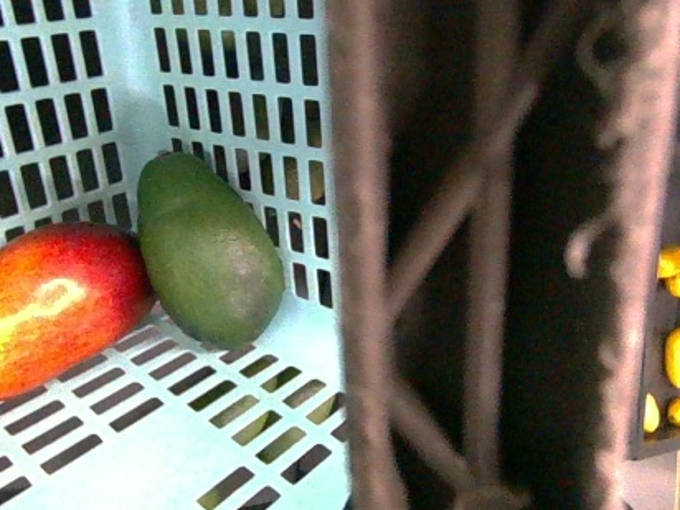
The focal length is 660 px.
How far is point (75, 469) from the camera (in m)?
0.250
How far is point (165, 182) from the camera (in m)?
0.287
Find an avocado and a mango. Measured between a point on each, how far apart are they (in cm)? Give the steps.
Avocado: at (210, 248), depth: about 27.8 cm
Mango: at (7, 314), depth: about 25.1 cm
Difference in the image plane: about 7.6 cm
Depth difference = 27.8 - 25.1 = 2.7 cm
Distance = sqrt(difference in the image plane^2 + depth difference^2) = sqrt(7.6^2 + 2.7^2) = 8.1 cm
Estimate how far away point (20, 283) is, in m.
0.256
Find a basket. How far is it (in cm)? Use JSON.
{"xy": [4, 32], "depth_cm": 26.9}
